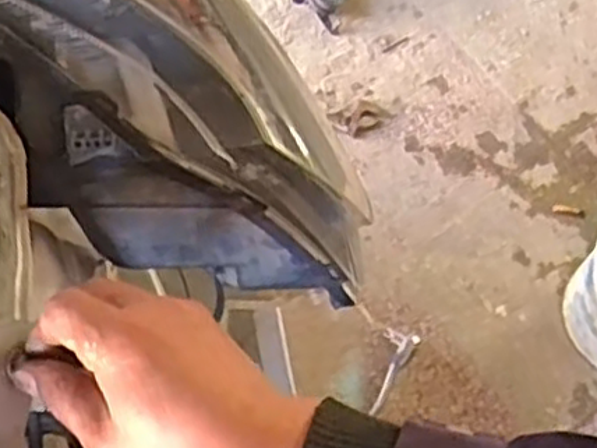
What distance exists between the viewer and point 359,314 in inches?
59.57

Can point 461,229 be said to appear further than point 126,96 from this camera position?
Yes

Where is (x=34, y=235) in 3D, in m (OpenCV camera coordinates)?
(-0.166, 0.007, 0.539)

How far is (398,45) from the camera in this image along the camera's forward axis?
5.671 ft

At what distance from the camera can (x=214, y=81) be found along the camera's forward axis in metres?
0.557

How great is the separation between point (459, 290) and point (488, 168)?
25.5 cm

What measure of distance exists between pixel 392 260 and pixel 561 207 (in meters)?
0.335

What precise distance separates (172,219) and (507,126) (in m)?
1.220

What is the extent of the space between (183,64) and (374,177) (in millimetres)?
1080

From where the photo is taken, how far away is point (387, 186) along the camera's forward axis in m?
1.614

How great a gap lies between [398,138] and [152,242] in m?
1.115

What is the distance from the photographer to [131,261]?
60.0 cm

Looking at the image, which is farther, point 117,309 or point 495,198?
point 495,198

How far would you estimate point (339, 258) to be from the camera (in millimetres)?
602

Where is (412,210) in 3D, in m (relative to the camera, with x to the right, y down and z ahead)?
(0.210, -0.026, 1.598)

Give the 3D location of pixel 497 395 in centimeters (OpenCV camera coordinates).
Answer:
(34.2, 29.5, 150.6)

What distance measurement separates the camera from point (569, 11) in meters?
1.786

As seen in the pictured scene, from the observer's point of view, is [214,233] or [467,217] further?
[467,217]

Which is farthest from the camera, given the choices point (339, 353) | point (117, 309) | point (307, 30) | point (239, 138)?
point (307, 30)

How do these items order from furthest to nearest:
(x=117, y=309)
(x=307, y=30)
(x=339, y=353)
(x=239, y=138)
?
(x=307, y=30), (x=339, y=353), (x=239, y=138), (x=117, y=309)

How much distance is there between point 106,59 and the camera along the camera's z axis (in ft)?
1.805

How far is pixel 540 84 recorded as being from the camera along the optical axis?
1.711 meters

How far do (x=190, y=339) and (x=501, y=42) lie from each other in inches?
57.97
